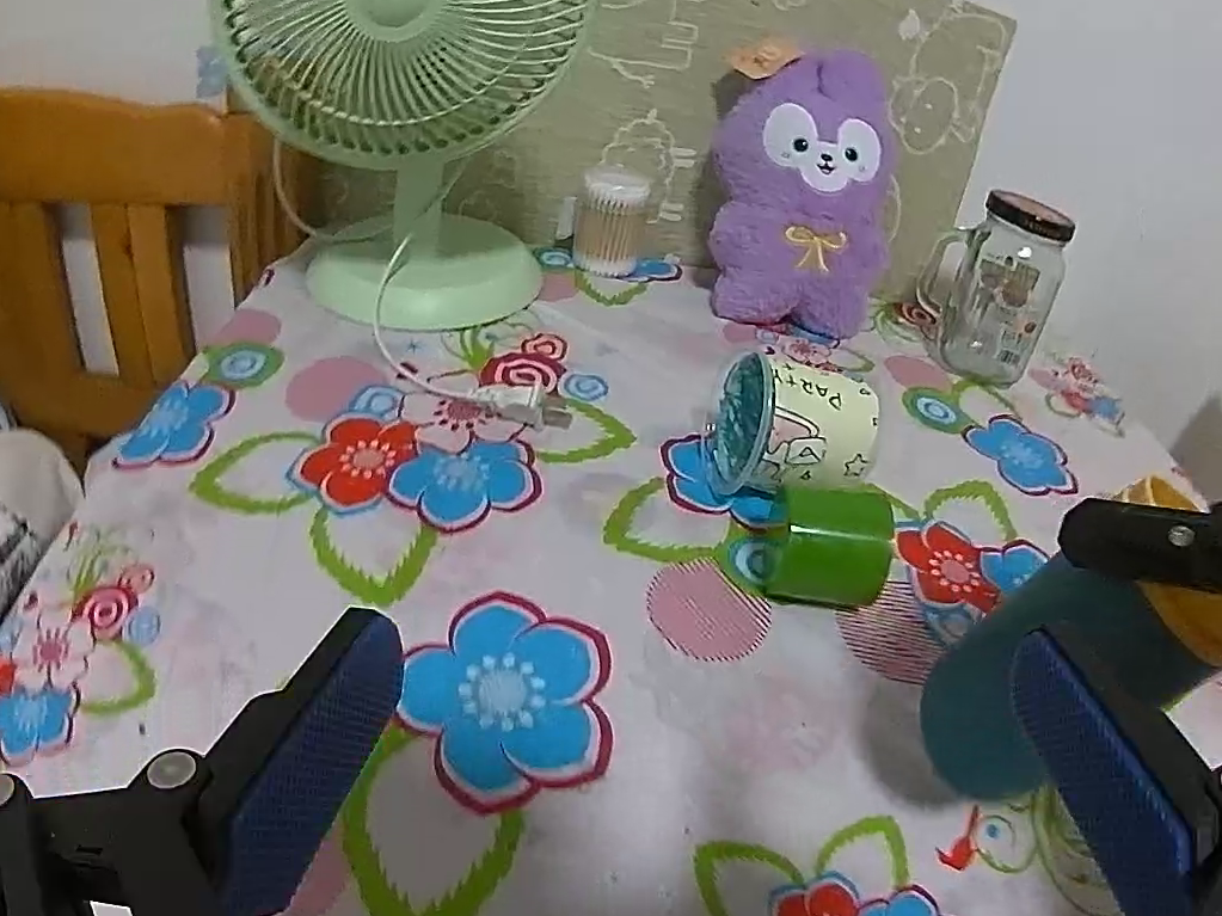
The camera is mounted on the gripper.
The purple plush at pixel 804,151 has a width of 120 mm.
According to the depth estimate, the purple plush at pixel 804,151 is 507 mm from the camera.
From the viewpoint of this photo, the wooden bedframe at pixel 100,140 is 445 mm away.
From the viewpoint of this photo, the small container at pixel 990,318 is 524 mm away.
